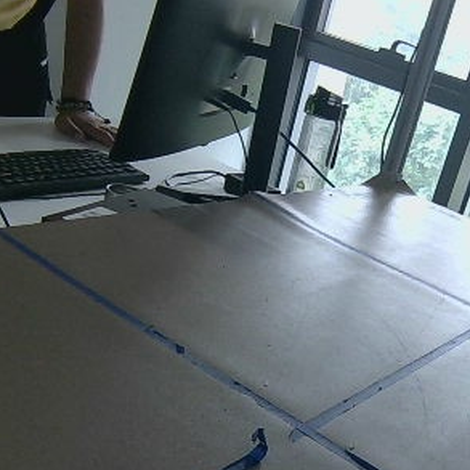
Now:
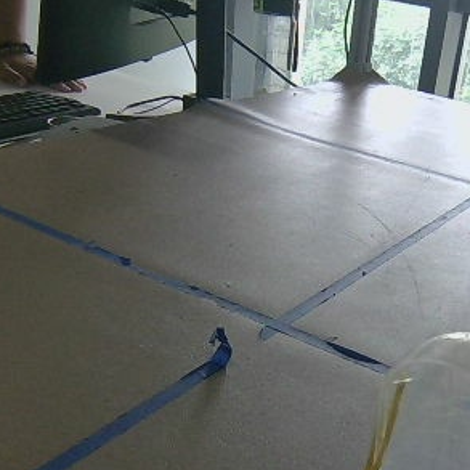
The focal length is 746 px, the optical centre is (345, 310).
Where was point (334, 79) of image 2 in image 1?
[367, 183]
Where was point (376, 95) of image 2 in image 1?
[403, 206]
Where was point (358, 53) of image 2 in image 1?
[392, 163]
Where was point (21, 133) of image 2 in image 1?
[77, 190]
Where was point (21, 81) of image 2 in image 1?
[80, 136]
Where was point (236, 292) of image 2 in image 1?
[272, 392]
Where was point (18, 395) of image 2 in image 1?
[92, 464]
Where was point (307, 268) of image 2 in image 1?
[332, 377]
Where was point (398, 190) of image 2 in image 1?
[416, 308]
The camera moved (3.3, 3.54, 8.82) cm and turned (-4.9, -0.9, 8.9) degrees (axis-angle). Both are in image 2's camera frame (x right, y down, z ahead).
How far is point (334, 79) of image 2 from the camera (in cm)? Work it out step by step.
Match in image 1: (367, 183)
Lens distortion: small
With the camera's turn undone = (367, 183) rotated by (4.9, 0.9, -8.9) degrees = (354, 114)
Shift in y = 114 - 79 = 35 px
Pixels from centre = 114 - 310 = -196 px
Depth = (focal length * move down - pixels from centre * move ahead) / shift = (746 * 3.54 - (-196) * 8.82) / 35 = (2640.84 - (-1728.72)) / 35 = 4369.56 / 35 = 124.8 cm
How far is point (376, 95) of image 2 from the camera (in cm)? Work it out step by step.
Match in image 1: (403, 206)
Lens distortion: small
With the camera's turn undone = (403, 206) rotated by (4.9, 0.9, -8.9) degrees = (394, 131)
Shift in y = 131 - 95 = 36 px
Pixels from centre = 131 - 310 = -179 px
Depth = (focal length * move down - pixels from centre * move ahead) / shift = (746 * 3.54 - (-179) * 8.82) / 36 = (2640.84 - (-1578.78)) / 36 = 4219.62 / 36 = 117.2 cm
